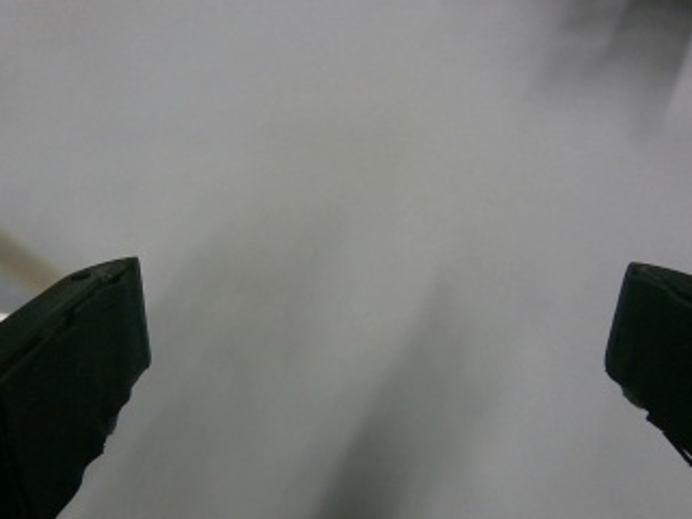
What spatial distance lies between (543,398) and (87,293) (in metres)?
0.157

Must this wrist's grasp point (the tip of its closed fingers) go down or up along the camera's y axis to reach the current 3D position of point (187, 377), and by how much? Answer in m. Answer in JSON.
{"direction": "down", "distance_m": 0.034}

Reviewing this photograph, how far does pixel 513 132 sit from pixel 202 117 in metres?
0.150

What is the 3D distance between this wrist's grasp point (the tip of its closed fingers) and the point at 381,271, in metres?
0.077

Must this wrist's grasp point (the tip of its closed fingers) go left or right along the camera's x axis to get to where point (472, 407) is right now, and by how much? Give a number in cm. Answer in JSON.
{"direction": "right", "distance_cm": 3.9}

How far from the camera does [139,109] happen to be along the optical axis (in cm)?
22.2

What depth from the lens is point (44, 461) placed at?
0.061 metres

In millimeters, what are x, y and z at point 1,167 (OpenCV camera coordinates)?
(-152, -40, 201)

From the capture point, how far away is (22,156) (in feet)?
0.670

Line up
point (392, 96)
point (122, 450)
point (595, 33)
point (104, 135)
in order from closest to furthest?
point (122, 450), point (104, 135), point (392, 96), point (595, 33)

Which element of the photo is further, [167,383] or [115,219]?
[115,219]

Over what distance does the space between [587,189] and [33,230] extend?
24.1cm

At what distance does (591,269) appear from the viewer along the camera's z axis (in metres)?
0.199

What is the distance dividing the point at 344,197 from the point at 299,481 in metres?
0.113

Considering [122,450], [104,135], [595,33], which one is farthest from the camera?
[595,33]

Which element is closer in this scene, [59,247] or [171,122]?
[59,247]

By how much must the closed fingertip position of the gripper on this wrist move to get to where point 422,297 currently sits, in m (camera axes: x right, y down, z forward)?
(0.024, 0.007, 0.073)

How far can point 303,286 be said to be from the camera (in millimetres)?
184

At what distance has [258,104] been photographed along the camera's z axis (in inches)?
8.96

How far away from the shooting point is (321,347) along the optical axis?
0.570 feet

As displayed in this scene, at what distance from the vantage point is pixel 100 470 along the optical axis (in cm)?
14.9

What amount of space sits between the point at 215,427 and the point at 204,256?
6.7 cm

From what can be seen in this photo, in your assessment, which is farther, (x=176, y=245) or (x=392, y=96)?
(x=392, y=96)

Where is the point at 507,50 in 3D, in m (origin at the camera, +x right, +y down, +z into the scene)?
(0.088, -0.114, 0.258)

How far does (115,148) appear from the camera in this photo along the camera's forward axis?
21.0 centimetres

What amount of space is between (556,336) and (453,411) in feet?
0.173

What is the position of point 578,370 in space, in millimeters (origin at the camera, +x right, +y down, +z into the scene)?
(87, 42, 178)
